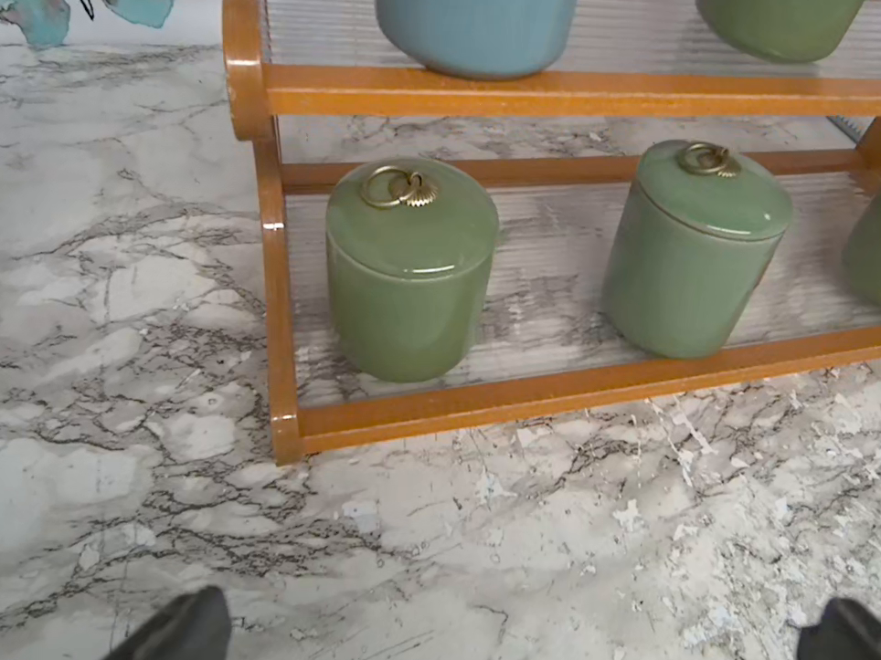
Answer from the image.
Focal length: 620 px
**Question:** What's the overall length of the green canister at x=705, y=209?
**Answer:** Approx. 4 in

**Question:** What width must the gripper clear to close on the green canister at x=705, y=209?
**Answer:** Approx. 3 in

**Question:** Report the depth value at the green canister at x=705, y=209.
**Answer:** Approx. 11 in

